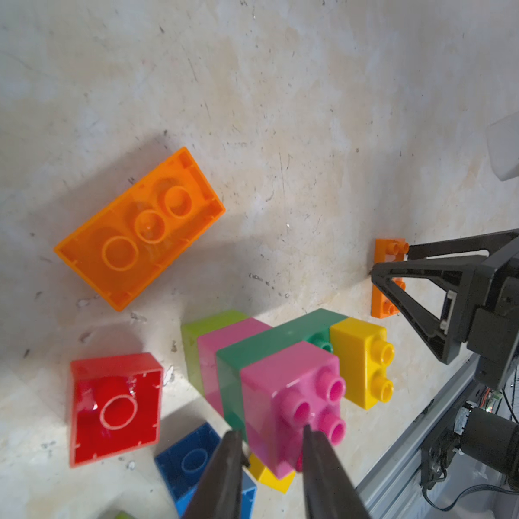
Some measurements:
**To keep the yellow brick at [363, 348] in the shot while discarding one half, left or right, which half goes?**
left

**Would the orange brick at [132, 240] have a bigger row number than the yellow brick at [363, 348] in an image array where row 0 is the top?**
no

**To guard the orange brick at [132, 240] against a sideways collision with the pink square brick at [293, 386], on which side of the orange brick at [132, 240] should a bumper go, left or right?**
right

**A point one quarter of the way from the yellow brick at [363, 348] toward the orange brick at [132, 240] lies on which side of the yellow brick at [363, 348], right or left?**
left

